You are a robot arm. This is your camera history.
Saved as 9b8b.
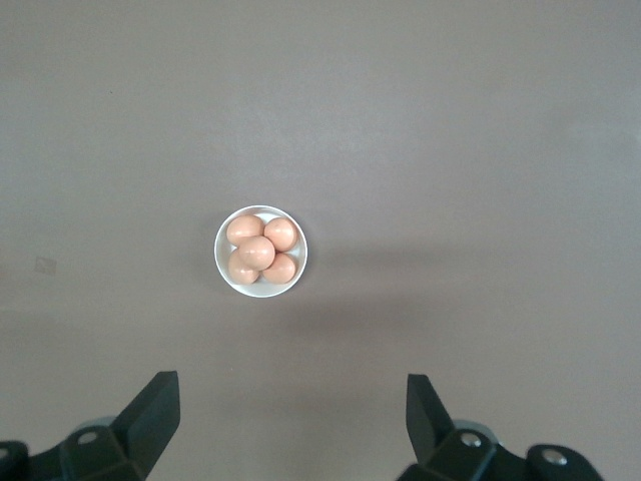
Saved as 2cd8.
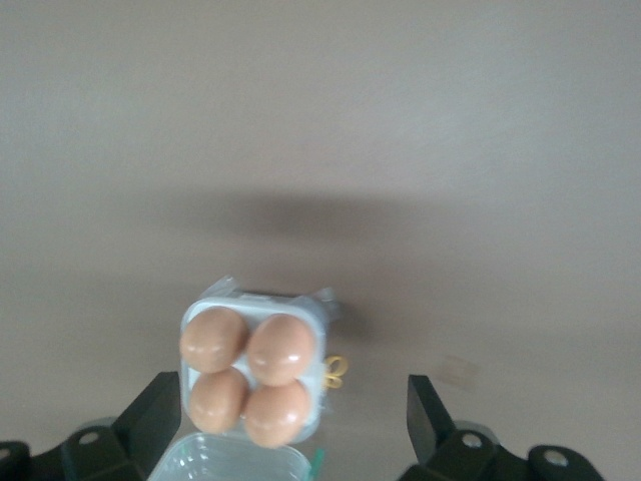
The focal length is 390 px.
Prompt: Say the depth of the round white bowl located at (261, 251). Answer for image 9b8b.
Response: about 46.9 cm

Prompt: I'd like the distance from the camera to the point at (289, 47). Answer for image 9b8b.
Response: about 50.7 cm

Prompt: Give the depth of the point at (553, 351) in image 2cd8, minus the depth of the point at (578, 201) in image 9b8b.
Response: -25.7 cm

